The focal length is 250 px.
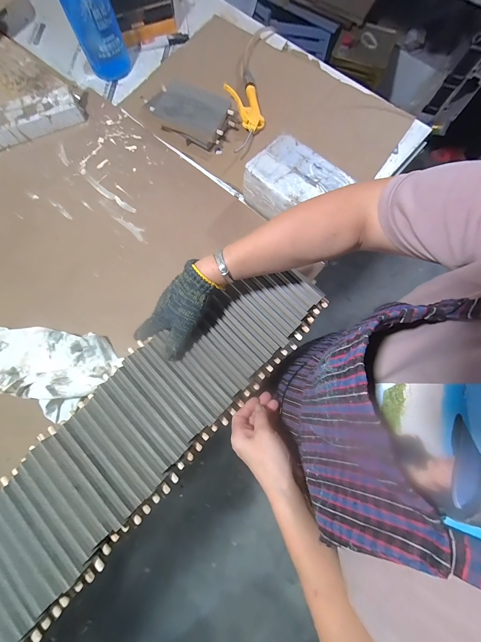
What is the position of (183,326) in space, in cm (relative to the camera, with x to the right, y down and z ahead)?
(-7.8, 0.8, 34.4)

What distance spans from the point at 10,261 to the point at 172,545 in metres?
1.387

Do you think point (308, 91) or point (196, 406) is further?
point (308, 91)

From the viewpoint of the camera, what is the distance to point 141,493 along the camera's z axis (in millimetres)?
337

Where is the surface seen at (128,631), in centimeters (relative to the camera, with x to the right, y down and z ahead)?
(-49.1, 136.0, 110.4)

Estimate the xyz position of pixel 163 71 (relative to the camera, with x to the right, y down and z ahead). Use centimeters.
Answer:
(-20.7, -67.5, 68.2)

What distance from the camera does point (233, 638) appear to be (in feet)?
3.675

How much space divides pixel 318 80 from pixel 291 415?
0.889 m

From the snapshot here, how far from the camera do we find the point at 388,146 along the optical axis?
0.700 meters

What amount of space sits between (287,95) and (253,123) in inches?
8.27

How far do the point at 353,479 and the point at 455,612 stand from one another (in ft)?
0.251

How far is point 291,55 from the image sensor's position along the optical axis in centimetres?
72.3

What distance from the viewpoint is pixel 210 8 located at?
77.3 cm

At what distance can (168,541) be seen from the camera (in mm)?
1210

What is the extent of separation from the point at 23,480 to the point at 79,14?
0.938 m

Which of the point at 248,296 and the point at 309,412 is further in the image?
the point at 248,296

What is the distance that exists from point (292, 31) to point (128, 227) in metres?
1.521

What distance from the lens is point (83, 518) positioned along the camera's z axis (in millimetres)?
332

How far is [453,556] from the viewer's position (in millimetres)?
136

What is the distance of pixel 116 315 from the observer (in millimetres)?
505

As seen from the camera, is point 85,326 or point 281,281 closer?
point 281,281

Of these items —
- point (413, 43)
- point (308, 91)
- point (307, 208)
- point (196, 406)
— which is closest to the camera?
point (307, 208)

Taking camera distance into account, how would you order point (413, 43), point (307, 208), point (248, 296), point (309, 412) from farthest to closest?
point (413, 43), point (248, 296), point (307, 208), point (309, 412)
